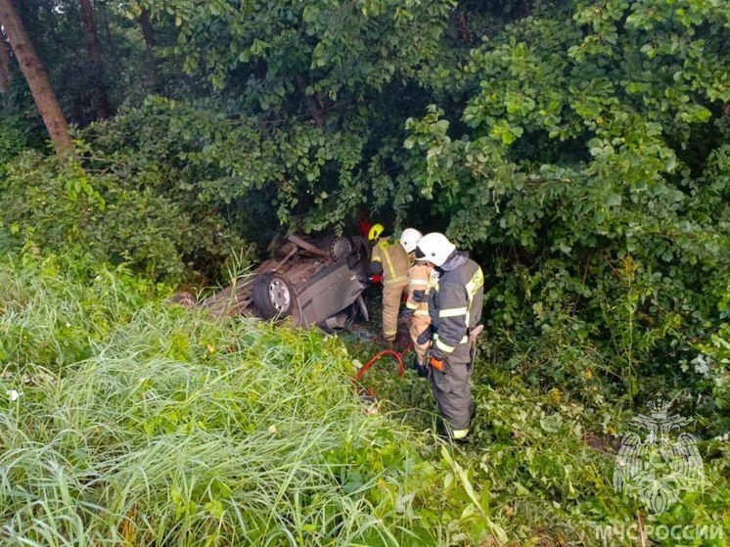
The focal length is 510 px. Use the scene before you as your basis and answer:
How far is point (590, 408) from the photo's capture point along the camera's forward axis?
4.46 meters

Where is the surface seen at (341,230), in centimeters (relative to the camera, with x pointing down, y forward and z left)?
(-50, 588, 28)

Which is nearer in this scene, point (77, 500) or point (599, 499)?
point (77, 500)

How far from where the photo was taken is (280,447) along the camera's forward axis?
2373 mm

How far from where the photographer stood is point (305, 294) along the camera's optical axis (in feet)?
19.3

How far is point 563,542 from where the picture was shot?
110 inches

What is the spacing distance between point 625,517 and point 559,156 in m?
3.36

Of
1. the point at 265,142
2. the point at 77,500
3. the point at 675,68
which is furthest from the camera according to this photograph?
the point at 265,142

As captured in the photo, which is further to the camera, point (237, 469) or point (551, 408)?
point (551, 408)

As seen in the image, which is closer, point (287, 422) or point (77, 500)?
point (77, 500)

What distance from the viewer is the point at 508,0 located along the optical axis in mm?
5371

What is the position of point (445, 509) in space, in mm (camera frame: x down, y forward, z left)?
(1023, 2203, -350)

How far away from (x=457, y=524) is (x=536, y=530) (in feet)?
3.53

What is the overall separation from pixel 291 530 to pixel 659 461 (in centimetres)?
249

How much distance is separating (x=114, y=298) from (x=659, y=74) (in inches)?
191

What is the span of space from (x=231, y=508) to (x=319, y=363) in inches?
60.0

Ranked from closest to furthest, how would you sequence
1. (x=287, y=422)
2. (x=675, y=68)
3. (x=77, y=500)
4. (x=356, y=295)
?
(x=77, y=500) → (x=287, y=422) → (x=675, y=68) → (x=356, y=295)

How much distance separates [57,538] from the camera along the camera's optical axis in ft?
5.66

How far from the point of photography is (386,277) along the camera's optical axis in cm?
620

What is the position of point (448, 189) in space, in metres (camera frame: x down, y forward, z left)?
(-0.78, 4.70, -0.77)

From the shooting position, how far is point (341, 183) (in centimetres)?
560

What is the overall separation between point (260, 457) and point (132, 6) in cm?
401

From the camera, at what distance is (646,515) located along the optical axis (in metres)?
2.92
